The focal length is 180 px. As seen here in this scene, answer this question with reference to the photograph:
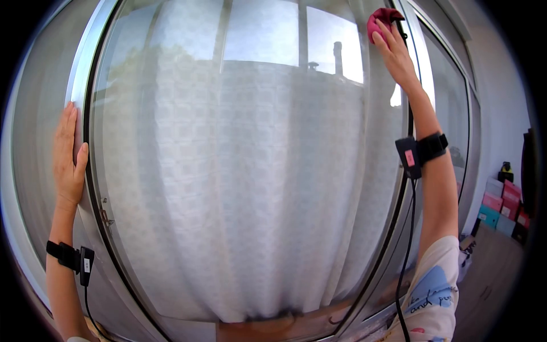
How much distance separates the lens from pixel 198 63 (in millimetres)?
315

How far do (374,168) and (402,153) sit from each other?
1.069 ft

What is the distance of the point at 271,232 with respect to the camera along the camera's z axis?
441mm

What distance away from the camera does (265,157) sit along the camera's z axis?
38.1 cm

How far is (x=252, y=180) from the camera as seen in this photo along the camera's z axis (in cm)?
41.5

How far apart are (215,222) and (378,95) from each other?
624mm

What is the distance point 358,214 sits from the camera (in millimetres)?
580

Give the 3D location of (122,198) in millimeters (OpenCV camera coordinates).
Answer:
(-386, 69, 342)

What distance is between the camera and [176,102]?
30.5 centimetres

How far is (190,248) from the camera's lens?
0.38 m

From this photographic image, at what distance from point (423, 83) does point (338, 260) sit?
0.63 metres

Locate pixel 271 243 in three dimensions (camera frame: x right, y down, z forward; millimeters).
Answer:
(8, 196, 459)

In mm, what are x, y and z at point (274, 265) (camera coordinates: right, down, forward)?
(18, 296, 506)

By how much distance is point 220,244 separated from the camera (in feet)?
1.55

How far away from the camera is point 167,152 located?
32.2cm
